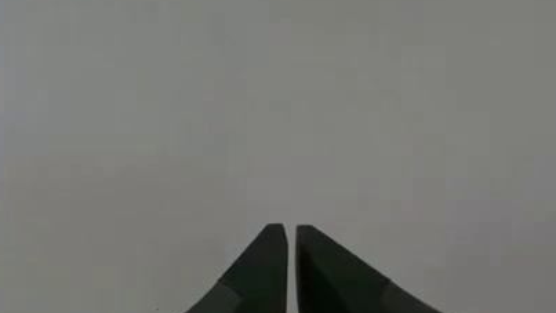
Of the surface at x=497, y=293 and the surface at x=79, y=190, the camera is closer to the surface at x=79, y=190.
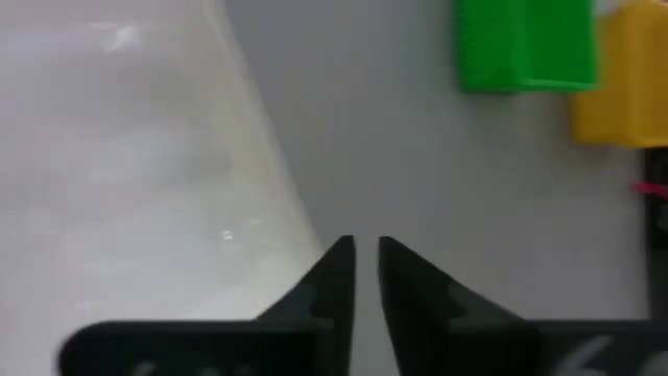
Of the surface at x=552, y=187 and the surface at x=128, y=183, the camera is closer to the surface at x=128, y=183.
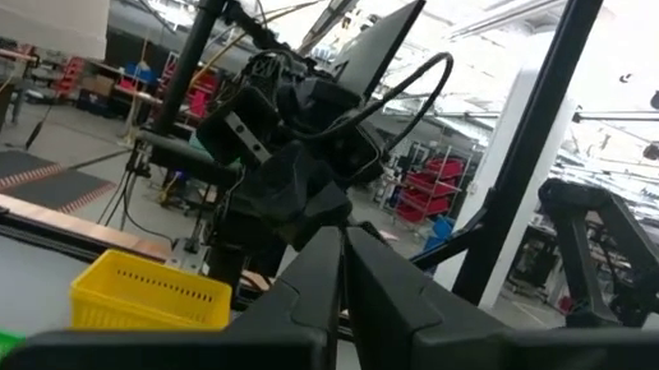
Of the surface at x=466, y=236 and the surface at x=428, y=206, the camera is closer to the surface at x=466, y=236.
